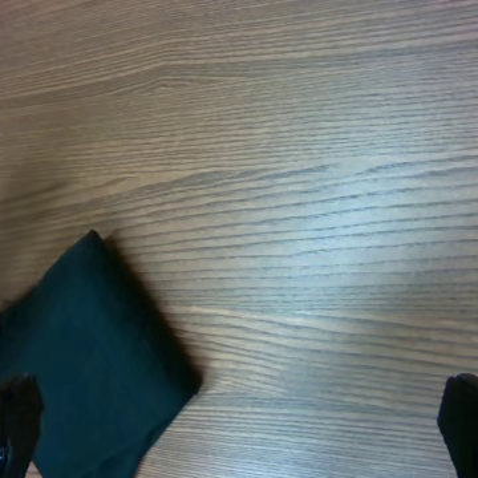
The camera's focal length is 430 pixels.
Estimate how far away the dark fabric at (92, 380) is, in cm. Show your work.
True size ≈ 18.9 cm
Endpoints: (27, 294), (146, 452)
Apparent size = √((146 − 27)² + (452 − 294)²) = 198 px
Depth = focal length × true size ÷ apparent size = 430 × 18.9 ÷ 198 = 41.0 cm
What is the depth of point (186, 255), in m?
0.39
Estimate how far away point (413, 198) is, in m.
0.33
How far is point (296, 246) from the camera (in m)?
0.36
